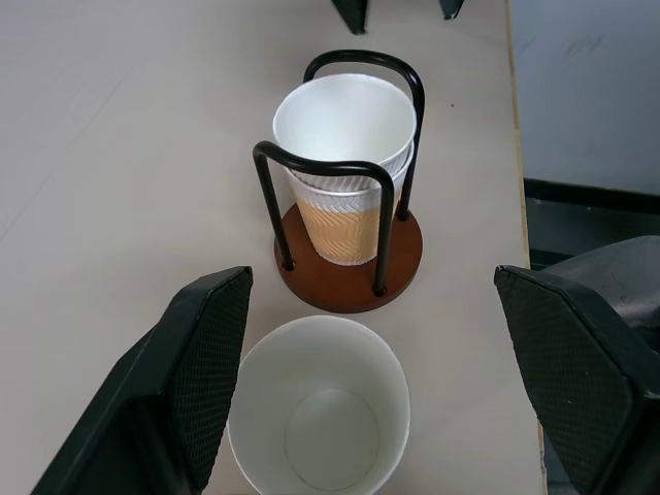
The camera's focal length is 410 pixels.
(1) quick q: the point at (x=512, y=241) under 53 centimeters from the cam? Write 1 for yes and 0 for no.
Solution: 1
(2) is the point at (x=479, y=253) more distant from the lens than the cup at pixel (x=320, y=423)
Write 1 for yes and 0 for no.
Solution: 1
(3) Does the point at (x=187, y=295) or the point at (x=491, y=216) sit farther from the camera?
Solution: the point at (x=491, y=216)
